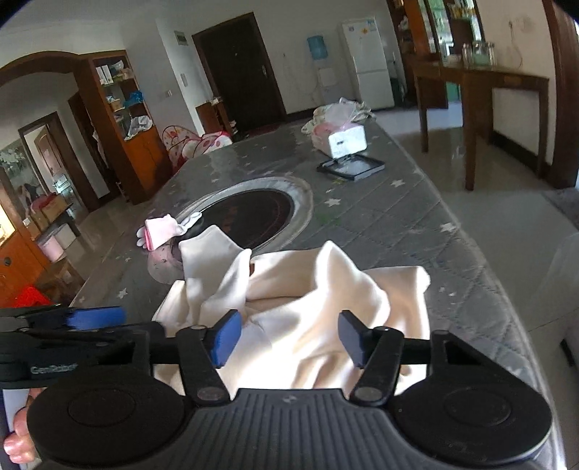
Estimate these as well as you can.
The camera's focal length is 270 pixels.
Checking: how far is the spot at (133, 165) from my camera right now? [m]
Answer:
2.82 metres.
distance from camera to the white fridge at (366, 72)? [m]
Answer:
3.04 metres.
For the tissue pack at (344, 139) and the spot at (179, 316), which is farther from the camera?
Answer:
The tissue pack at (344, 139).
Let me check the distance from the tissue pack at (344, 139) to the white fridge at (366, 72). [m]
Answer:
3.51 metres.
Depth-wise, how much farther is the spot at (211, 67) than the spot at (121, 69)? [m]
Answer:
1.04 metres.
closer to camera: the spot at (274, 61) or the spot at (493, 214)?
Answer:
The spot at (493, 214).
What's the depth of the spot at (410, 114) in this frame? [m]
Answer:
2.95 metres.
